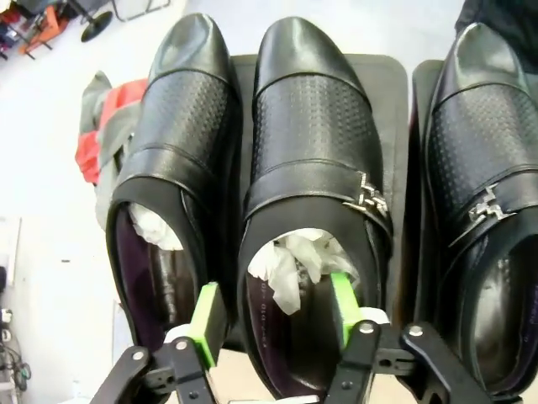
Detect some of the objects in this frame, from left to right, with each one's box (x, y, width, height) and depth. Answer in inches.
1. orange chair: [19, 5, 50, 49], 79.4 in
2. red and gray cloth: [75, 72, 72, 158], 21.4 in
3. black leather shoe: [107, 14, 135, 335], 6.6 in
4. white tissue paper: [129, 204, 54, 47], 8.0 in
5. black leather shoe: [238, 18, 154, 379], 5.9 in
6. black leather shoe: [424, 24, 114, 373], 5.9 in

